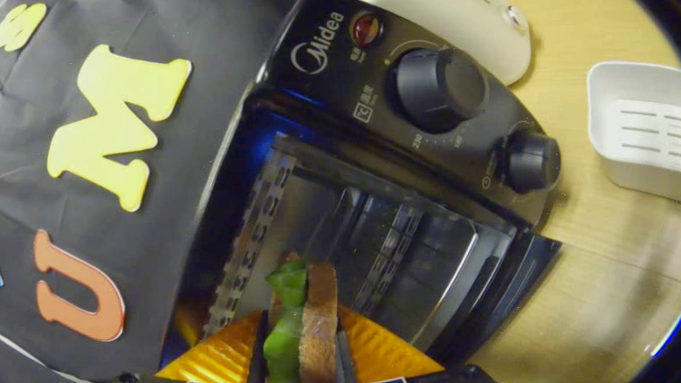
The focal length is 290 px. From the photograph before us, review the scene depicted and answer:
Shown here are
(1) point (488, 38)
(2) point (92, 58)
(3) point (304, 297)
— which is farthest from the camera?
(2) point (92, 58)

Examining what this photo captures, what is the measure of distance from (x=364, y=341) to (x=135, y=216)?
1.797ft

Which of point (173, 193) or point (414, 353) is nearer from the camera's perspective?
point (414, 353)

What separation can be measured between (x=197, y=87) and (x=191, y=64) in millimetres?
59

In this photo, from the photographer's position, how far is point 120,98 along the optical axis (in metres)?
0.408

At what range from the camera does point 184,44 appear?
0.422 m

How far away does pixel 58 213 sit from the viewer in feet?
1.256

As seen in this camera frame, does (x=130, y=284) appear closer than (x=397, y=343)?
No

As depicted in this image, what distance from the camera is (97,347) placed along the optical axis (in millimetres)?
423

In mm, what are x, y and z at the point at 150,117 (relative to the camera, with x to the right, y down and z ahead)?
(-362, -172, 437)

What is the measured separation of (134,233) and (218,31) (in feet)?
1.660

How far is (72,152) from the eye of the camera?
0.389 metres

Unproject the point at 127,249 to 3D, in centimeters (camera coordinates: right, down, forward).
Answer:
(-44.1, 14.0, 44.9)

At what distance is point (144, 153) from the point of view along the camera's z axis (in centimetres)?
44.5

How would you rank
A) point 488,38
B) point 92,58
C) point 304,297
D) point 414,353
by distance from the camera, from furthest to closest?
point 92,58
point 488,38
point 304,297
point 414,353

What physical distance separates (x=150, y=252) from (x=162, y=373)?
525 millimetres

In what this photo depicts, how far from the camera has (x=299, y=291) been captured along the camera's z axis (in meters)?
0.118

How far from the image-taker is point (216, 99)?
1.523ft

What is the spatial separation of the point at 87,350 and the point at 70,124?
715 millimetres

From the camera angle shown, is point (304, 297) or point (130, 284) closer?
point (304, 297)

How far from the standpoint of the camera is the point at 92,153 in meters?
0.407

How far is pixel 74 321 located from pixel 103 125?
1.959 feet

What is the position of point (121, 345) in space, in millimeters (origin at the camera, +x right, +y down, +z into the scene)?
(-546, 468, 450)
